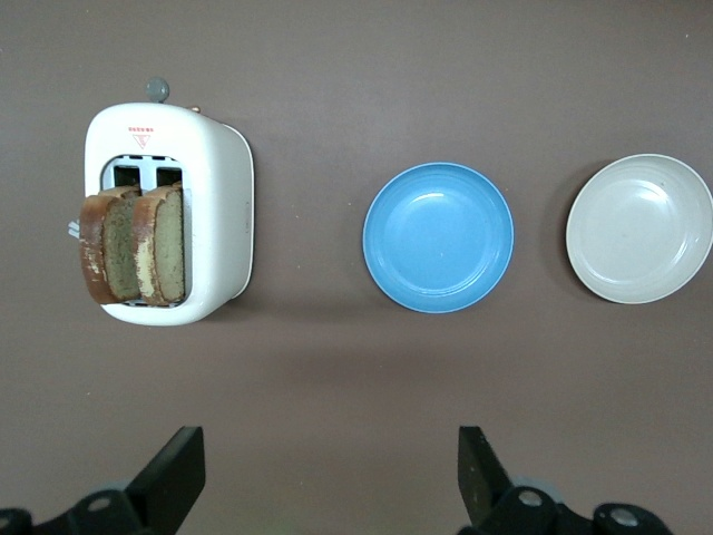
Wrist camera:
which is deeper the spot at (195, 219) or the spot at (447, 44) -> The spot at (447, 44).
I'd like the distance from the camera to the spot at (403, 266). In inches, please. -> ~23.2 inches.
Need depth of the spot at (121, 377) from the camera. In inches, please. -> ~24.5 inches.
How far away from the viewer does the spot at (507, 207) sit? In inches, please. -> ~22.0 inches.
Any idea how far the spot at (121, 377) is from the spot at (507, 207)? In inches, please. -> ~23.2 inches.
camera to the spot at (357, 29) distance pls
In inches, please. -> ~21.5 inches.
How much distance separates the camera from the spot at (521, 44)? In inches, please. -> ~21.6 inches.
